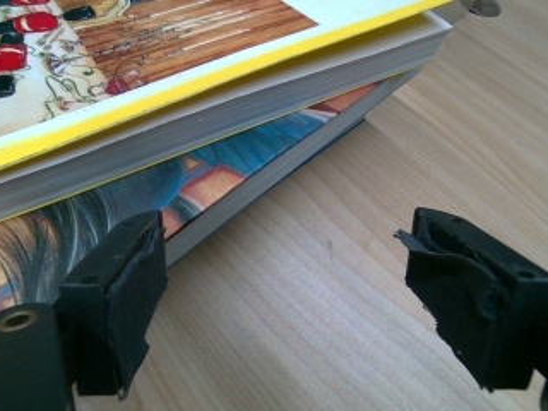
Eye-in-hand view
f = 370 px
What's the straight distance from the point at <367, 321> over to the point at <466, 185> (inches)? Leave out the unit. -> 4.1
camera to the point at <209, 72> distance pls
Answer in inches. Leave out the unit. -> 4.2
How far is the point at <283, 276> away from the point at <315, 129> (inches)? Leave out the unit. -> 2.5
Depth reading at the point at <315, 129> (inches)? Leave out the unit. -> 5.2
depth of the point at <218, 209>
Answer in inches. Leave out the unit. -> 4.4
How far into the scene is the point at <367, 321>, counting from the camera (inches)? Leave out the unit. -> 6.2
Depth ordering question: the point at <466, 185> in front of the point at <283, 276> relative to the camera? Reply YES or NO. -> NO.
5 inches: is the point at <478, 362> farther than that from the camera? Reply YES or NO. -> NO.
